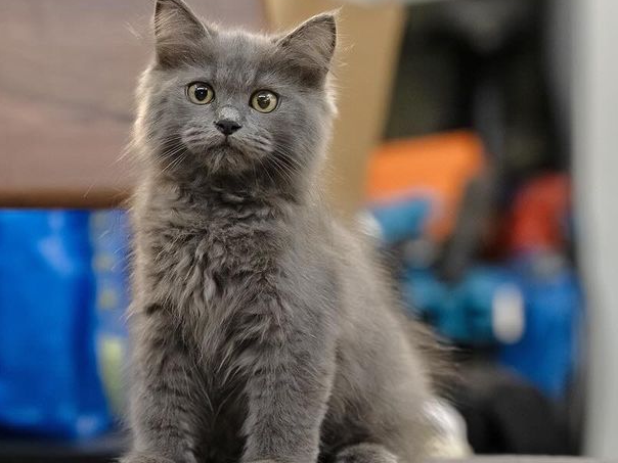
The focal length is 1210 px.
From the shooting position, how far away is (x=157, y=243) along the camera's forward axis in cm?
99

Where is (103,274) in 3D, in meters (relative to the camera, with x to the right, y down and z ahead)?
(-0.37, 0.08, 2.20)

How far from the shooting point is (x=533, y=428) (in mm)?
2592

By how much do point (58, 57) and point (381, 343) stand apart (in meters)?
0.55

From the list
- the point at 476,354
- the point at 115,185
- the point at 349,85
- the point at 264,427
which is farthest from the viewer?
the point at 476,354

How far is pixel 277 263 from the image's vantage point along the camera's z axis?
3.18ft

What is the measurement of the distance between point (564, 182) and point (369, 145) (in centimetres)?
163

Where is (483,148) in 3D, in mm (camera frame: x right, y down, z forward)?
(528, -251, 3650)

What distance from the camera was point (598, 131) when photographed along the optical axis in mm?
3214

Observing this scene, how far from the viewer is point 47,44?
4.47 ft

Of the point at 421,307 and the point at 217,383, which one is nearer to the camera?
the point at 217,383

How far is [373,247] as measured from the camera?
1.21 metres

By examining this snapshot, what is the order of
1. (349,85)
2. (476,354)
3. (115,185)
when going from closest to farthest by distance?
(115,185)
(349,85)
(476,354)

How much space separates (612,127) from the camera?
3.17 m

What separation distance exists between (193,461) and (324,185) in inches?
10.3

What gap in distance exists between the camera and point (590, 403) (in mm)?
3269

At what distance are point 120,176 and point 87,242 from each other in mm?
899

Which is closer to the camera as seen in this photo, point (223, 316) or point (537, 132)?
point (223, 316)

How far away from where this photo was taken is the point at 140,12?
4.59 ft

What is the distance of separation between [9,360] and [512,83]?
83.6 inches

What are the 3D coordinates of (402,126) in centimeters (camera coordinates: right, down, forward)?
(30, -34, 387)

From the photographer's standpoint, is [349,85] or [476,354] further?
[476,354]

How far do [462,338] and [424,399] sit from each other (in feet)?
6.81
